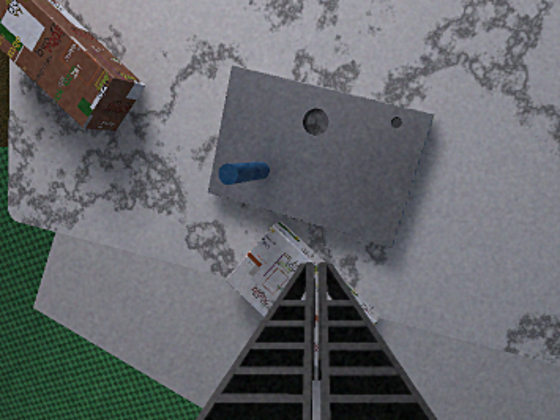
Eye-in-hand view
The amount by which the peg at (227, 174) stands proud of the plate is 0.055 metres.
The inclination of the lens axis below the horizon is 72 deg.
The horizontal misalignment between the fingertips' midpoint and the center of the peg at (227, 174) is 0.074 metres.
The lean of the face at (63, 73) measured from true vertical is 90 deg.
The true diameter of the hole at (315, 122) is 0.017 metres.
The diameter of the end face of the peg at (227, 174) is 0.011 metres.
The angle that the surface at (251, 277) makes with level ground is 0 deg.
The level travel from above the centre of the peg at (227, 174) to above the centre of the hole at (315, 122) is 0.048 metres.
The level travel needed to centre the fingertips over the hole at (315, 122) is 0.063 metres.
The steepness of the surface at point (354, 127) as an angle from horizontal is 0 deg.
